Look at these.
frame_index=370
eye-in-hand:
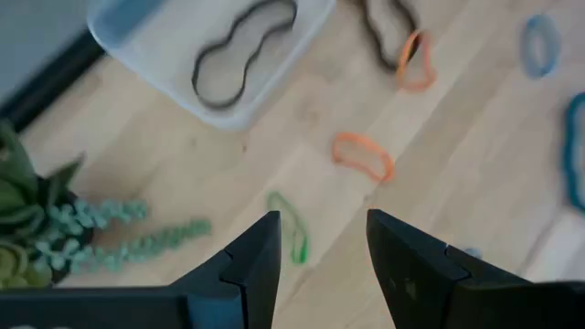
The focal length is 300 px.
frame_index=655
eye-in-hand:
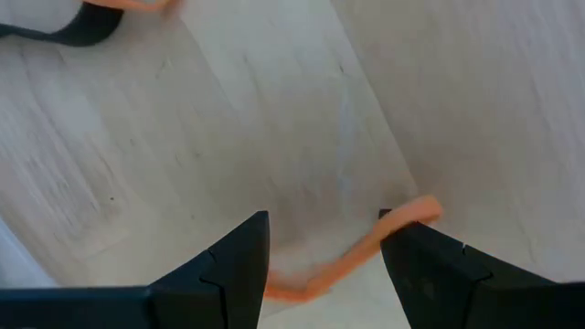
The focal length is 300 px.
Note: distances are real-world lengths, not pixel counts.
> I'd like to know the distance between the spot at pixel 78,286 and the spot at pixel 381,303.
Somewhere around 0.134 m.
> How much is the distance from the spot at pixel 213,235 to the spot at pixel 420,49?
It comes to 0.104 m.
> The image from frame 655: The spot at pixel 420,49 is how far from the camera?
Somewhere near 0.099 m.
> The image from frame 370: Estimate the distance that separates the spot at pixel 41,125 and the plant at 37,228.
About 0.128 m.
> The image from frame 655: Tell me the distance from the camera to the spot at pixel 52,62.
Somewhere near 0.110 m.
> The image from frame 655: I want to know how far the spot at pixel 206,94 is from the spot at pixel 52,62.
Estimated: 0.060 m.
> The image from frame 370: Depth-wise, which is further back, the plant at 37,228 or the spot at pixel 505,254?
The spot at pixel 505,254 is further away.
